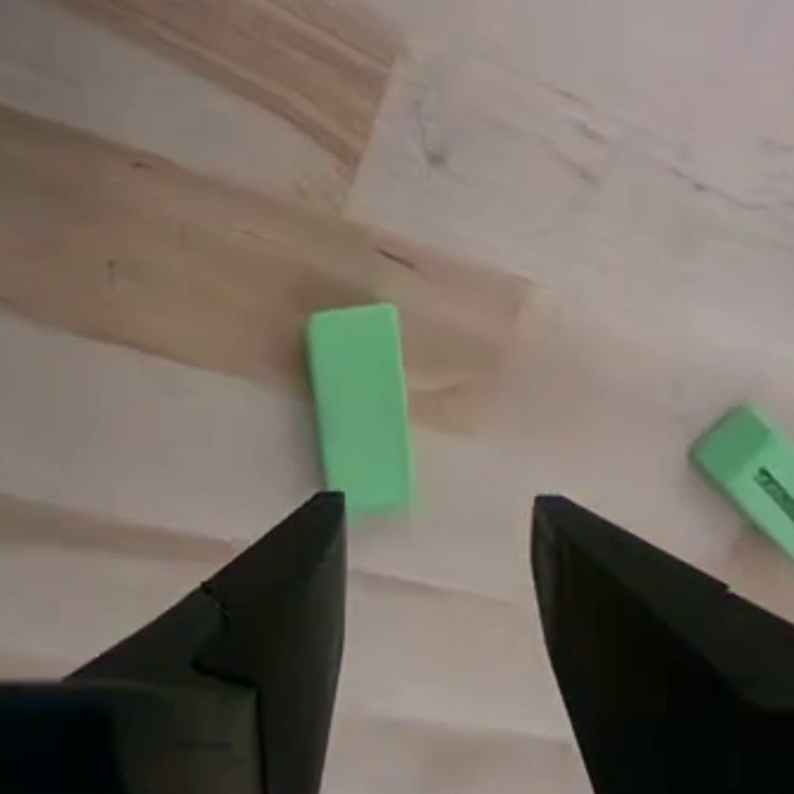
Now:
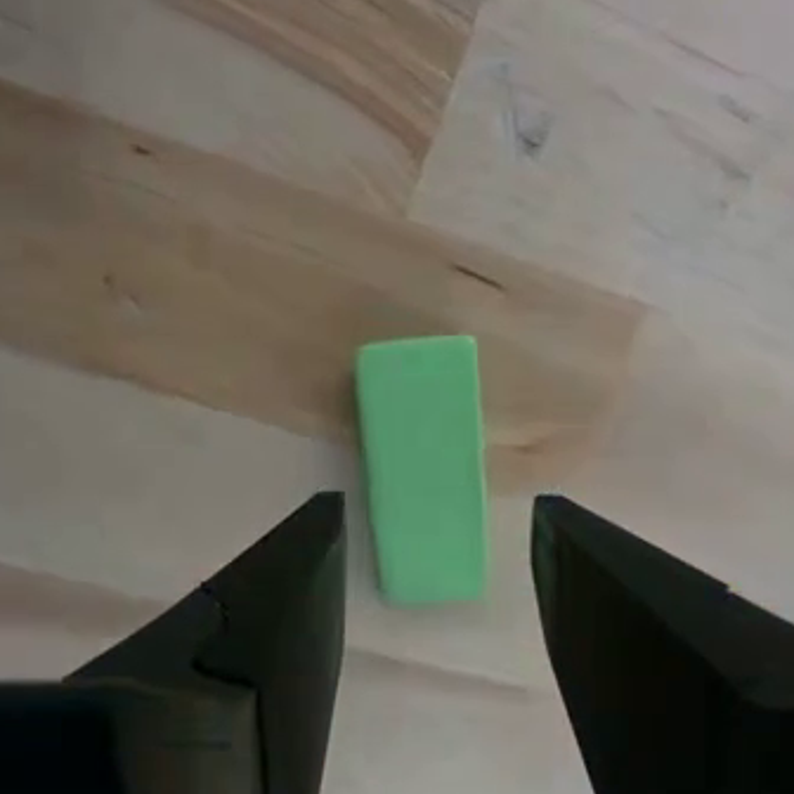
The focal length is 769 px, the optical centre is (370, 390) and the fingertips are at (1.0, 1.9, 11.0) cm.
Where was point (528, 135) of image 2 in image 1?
[434, 153]
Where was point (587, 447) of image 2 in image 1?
[488, 392]
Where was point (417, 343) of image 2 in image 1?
[353, 312]
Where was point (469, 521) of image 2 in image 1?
[396, 449]
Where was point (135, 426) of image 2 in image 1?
[130, 382]
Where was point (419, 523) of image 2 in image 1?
[357, 451]
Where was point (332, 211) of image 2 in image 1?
[286, 210]
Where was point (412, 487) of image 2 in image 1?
[351, 423]
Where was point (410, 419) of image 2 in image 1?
[349, 370]
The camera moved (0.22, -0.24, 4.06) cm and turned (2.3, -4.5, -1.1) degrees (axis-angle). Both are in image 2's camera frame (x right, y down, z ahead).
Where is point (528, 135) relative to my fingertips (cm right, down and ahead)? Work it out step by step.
Match in image 1: (434, 153)
Lens distortion: small
Corrected for the turn = (434, 153) rotated by (-2.3, 4.5, 1.1) degrees = (499, 186)
Disparity in y = 186 - 135 = 51 px
Pixels from centre = 186 - 390 = -204 px
Depth = (focal length * move down - pixels from centre * move ahead) / disparity = (769 * (-0.24) - (-204) * 4.06) / 51 = (-184.56 - (-828.24)) / 51 = 643.68 / 51 = 12.6 cm
Right of the camera = (x - centre x) * depth / focal length = (528 - 370) * 12.6 / 769 = 2.6 cm
Down from the camera = (y - centre y) * depth / focal length = (135 - 390) * 12.6 / 769 = -4.2 cm
From the fingertips = (right, down, depth) - fingertips = (2.6, -4.2, 12.6) - (1.0, 1.9, 11.0) = (1.6, -6.1, 1.6) cm
Would closing now pinch that exact spot? no
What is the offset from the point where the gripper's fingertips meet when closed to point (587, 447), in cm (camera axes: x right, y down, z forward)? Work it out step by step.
Match in image 1: (488, 392)
Lens distortion: small
Corrected for the turn = (488, 392) rotated by (-2.3, 4.5, 1.1) degrees = (550, 426)
Disparity in x = 550 - 587 = -37 px
Pixels from centre = 550 - 370 = 180 px
Depth = (focal length * move right - pixels from centre * move ahead) / disparity = (769 * 0.22 - 180 * 4.06) / (-37) = (169.18 - 730.8) / (-37) = -561.62 / (-37) = 15.2 cm
Right of the camera = (x - centre x) * depth / focal length = (587 - 370) * 15.2 / 769 = 4.3 cm
Down from the camera = (y - centre y) * depth / focal length = (447 - 390) * 15.2 / 769 = 1.1 cm
From the fingertips = (right, down, depth) - fingertips = (4.3, 1.1, 15.2) - (1.0, 1.9, 11.0) = (3.3, -0.8, 4.2) cm
Would closing now pinch that exact spot? no
